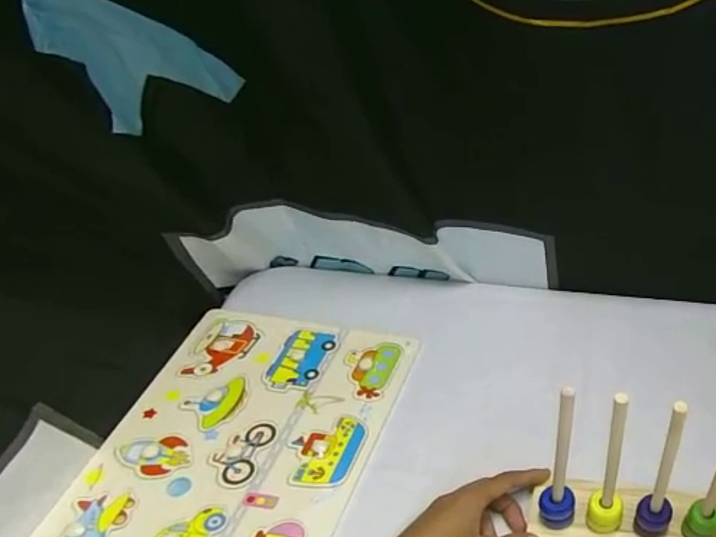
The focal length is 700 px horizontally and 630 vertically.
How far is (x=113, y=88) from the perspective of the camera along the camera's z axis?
0.586 metres

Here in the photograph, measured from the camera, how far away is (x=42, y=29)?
0.530 metres

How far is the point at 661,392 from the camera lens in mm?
639

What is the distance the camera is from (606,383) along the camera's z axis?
2.142 ft

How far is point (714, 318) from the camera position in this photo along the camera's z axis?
2.188ft

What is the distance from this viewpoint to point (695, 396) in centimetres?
63.1

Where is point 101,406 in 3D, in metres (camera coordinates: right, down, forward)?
(-0.206, 0.133, 0.710)

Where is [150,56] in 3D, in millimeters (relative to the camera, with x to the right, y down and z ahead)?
(-141, -173, 604)

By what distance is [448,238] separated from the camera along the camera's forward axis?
74.4cm

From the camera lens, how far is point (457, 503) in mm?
516

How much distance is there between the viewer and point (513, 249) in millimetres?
717
